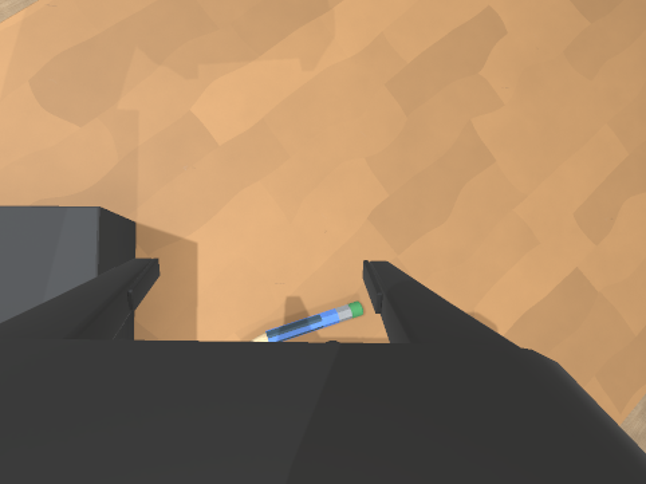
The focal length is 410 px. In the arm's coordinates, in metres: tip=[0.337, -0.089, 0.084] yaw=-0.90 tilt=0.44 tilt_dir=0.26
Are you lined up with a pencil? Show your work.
Pencil: at (311, 323)
Where the gripper would land: (235, 261)
Offset right in the picture ≈ 0.054 m
Offset up in the picture ≈ -0.044 m
Picture right, in the arm's axes = (cos(yaw), sin(yaw)) = (cos(-0.90), sin(-0.90)) = (0.622, -0.783)
Picture up, in the arm's axes = (-sin(yaw), cos(yaw)) = (0.783, 0.622)
Move = offset right · picture right + offset up · picture up = 0.054 · (0.622, -0.783) + (-0.044) · (0.783, 0.622) = (-0.001, -0.070) m
Goal = tip + move = (0.337, -0.089) + (-0.001, -0.070) = (0.336, -0.159) m
Distance to move = √((-0.001)² + (-0.070)²) = 0.070 m
Lined up (within 0.02 m)? 0.070 ≥ 0.02, so no
